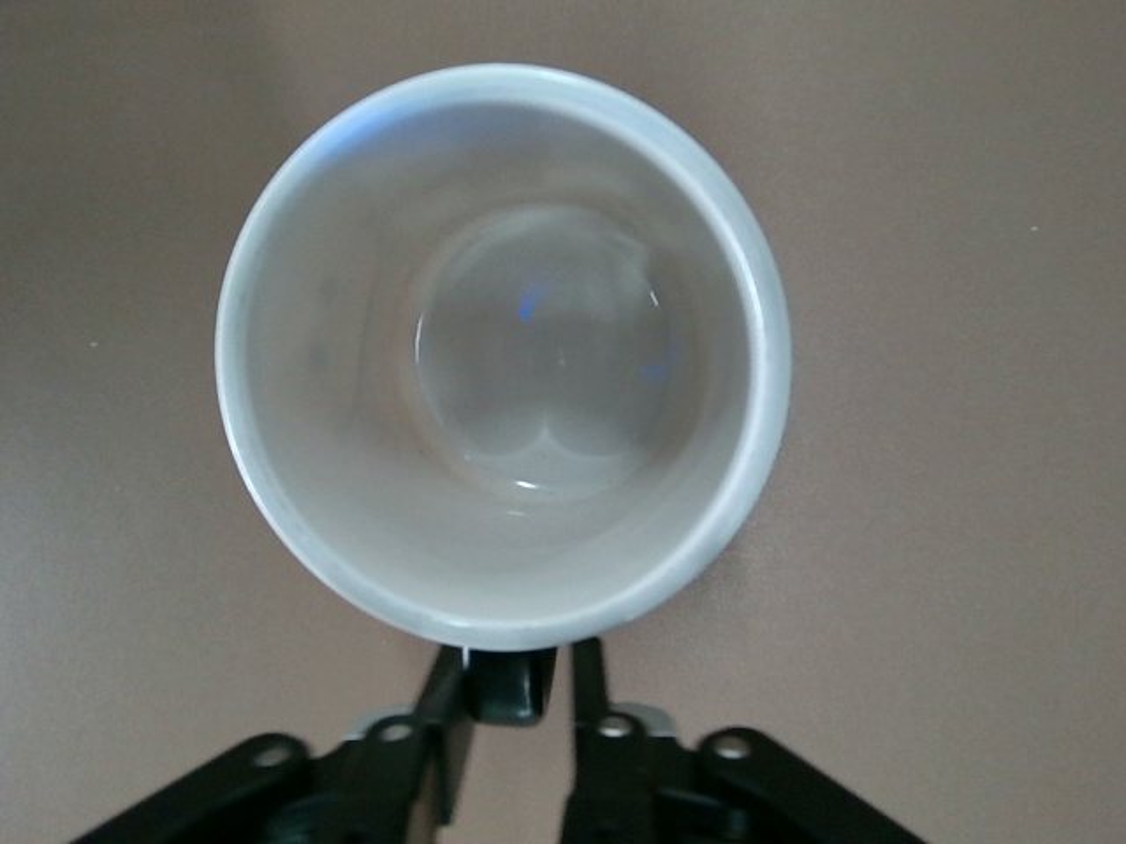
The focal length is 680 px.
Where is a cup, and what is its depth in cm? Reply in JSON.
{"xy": [502, 341], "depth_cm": 19.5}
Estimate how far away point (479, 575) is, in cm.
13.1
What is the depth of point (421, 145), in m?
0.127
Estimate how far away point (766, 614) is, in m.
0.200
